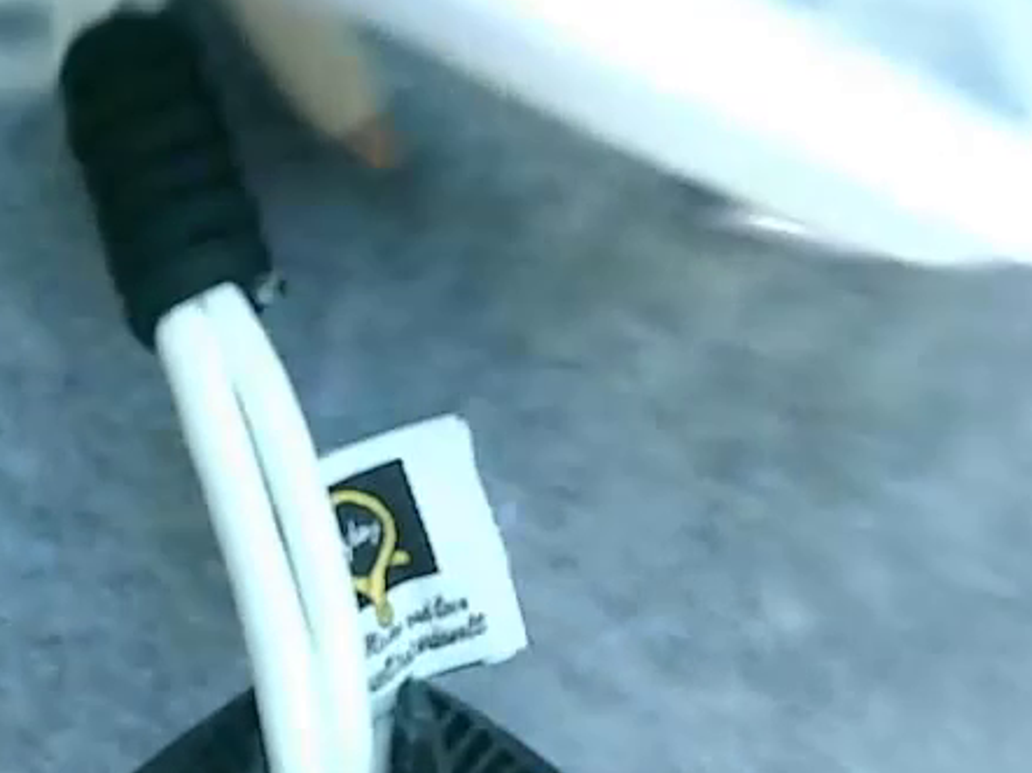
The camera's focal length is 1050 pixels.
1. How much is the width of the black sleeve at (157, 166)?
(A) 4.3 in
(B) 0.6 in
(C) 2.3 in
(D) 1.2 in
(B)
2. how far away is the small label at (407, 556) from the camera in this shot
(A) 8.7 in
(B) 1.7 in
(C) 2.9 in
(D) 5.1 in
(D)
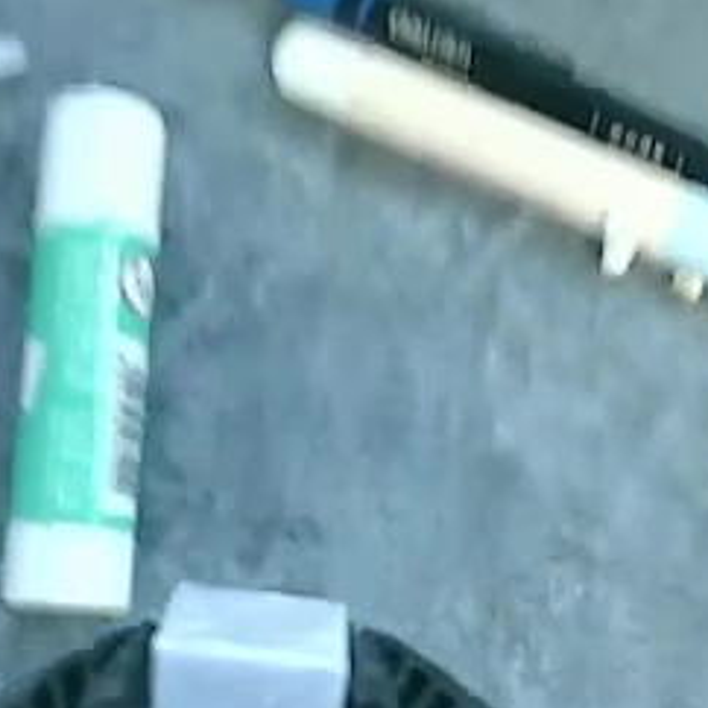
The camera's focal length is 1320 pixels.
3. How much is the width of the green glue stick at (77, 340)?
0.8 in.
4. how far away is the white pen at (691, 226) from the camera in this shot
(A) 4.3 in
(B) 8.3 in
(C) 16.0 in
(B)
